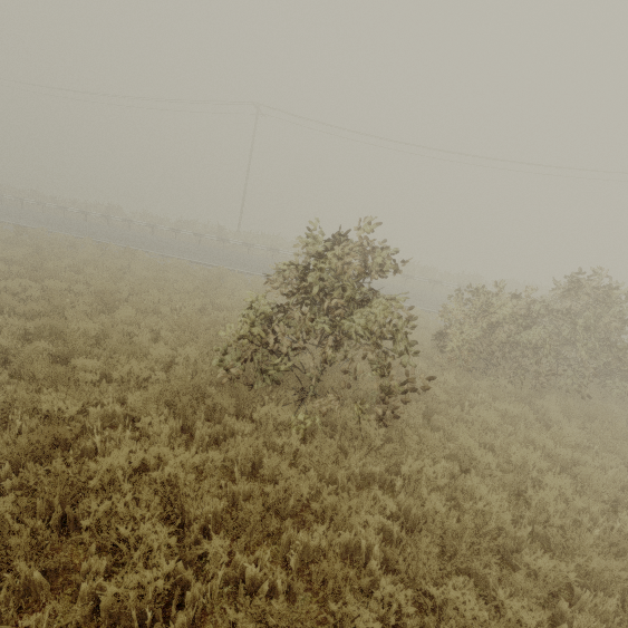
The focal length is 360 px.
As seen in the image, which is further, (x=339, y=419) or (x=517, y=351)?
(x=517, y=351)

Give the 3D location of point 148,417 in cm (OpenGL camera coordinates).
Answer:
(-256, -161, -541)

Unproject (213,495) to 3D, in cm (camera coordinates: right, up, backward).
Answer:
(-125, -225, -434)

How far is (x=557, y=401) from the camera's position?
925 centimetres

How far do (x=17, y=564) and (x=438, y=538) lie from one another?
4.63m

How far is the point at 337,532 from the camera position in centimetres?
443

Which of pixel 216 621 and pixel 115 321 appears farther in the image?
pixel 115 321

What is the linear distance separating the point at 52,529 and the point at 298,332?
13.0 ft

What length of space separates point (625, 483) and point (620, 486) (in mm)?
102

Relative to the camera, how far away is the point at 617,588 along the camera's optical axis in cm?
420

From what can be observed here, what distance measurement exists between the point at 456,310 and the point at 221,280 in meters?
11.0

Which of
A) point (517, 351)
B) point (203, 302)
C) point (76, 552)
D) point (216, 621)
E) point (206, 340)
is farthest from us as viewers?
point (203, 302)

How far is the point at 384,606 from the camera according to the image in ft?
12.0

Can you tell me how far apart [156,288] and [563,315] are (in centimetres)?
1336

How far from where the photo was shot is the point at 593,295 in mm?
11173

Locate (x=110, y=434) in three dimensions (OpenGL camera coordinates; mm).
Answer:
(-3081, -1827, -5265)

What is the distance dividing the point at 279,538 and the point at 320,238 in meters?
5.06

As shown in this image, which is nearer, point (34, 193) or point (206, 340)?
point (206, 340)

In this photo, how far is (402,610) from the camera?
3.70m

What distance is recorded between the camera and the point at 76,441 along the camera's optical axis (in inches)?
188

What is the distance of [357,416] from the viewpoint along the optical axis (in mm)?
5972

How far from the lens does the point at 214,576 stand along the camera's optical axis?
374 centimetres

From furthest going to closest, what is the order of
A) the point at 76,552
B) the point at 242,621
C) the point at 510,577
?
1. the point at 510,577
2. the point at 76,552
3. the point at 242,621
